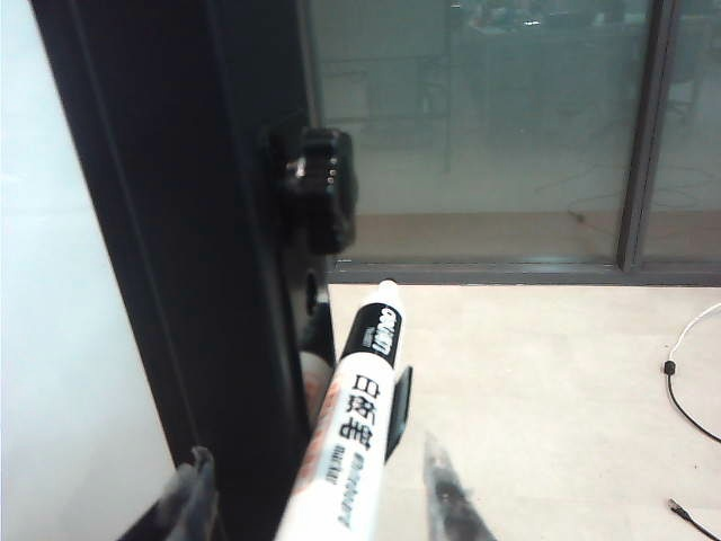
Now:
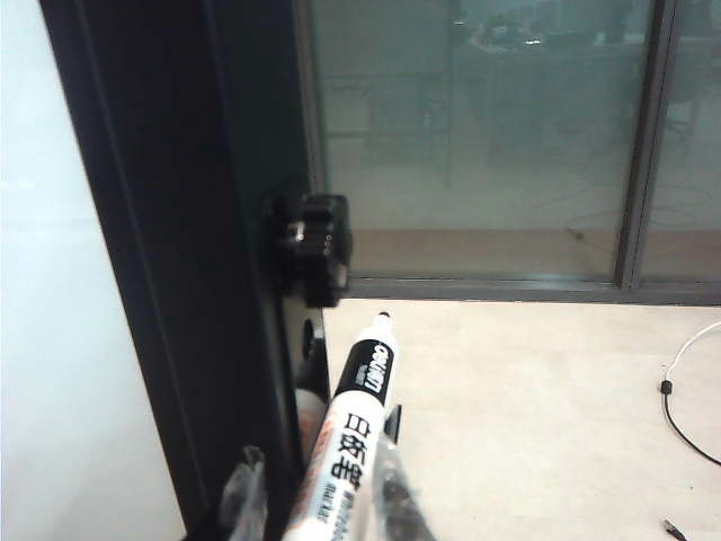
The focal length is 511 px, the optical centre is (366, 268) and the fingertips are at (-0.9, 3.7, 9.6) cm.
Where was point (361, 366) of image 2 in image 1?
[368, 329]
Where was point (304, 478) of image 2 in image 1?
[311, 440]
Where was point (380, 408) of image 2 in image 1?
[389, 370]
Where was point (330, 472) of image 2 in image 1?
[339, 433]
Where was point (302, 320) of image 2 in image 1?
[305, 274]
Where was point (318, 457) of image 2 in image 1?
[325, 418]
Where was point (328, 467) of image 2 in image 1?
[336, 428]
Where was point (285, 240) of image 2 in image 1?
[285, 181]
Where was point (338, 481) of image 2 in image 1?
[347, 442]
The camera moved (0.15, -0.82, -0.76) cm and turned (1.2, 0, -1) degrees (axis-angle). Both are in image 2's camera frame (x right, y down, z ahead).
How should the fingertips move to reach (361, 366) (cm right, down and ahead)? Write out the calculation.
Match in image 1: (368, 329)
Lens distortion: small
With the camera's turn undone = (368, 329) rotated by (-1.2, 0, 1) degrees = (367, 340)
Parallax in y = 340 - 366 = -26 px
Pixels from centre = 340 - 268 = 72 px
Depth = (focal length * move down - pixels from centre * move ahead) / parallax = (511 * (-0.82) - 72 * (-0.76)) / (-26) = (-419.02 - (-54.72)) / (-26) = -364.3 / (-26) = 14.0 cm
Right of the camera = (x - centre x) * depth / focal length = (361 - 366) * 14.0 / 511 = -0.1 cm
Down from the camera = (y - centre y) * depth / focal length = (366 - 268) * 14.0 / 511 = 2.7 cm
Offset = (right, down, depth) - fingertips = (-0.1, 2.7, 14.0) - (-0.9, 3.7, 9.6) = (0.8, -1.0, 4.4) cm
Between the fingers? no
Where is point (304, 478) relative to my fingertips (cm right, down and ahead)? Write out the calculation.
Match in image 1: (311, 440)
Lens distortion: small
With the camera's turn undone = (311, 440) rotated by (-1.2, 0, 1) degrees = (307, 451)
Parallax in y = 451 - 478 = -27 px
Pixels from centre = 451 - 268 = 183 px
Depth = (focal length * move down - pixels from centre * move ahead) / parallax = (511 * (-0.82) - 183 * (-0.76)) / (-27) = (-419.02 - (-139.08)) / (-27) = -279.94 / (-27) = 10.4 cm
Right of the camera = (x - centre x) * depth / focal length = (304 - 366) * 10.4 / 511 = -1.3 cm
Down from the camera = (y - centre y) * depth / focal length = (478 - 268) * 10.4 / 511 = 4.3 cm
Offset = (right, down, depth) - fingertips = (-1.3, 4.3, 10.4) - (-0.9, 3.7, 9.6) = (-0.4, 0.6, 0.8) cm
Between the fingers? yes
